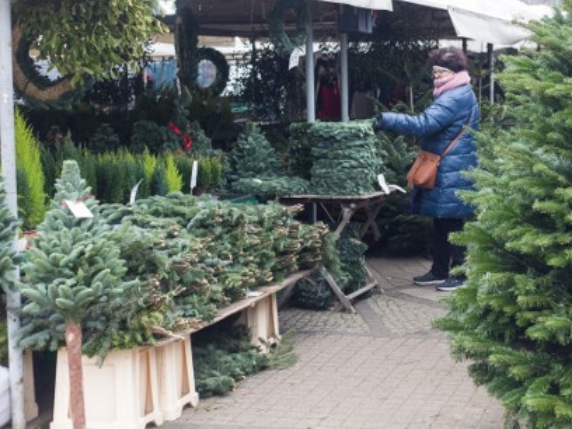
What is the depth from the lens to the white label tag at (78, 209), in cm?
486.3
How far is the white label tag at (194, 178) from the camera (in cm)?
653.9
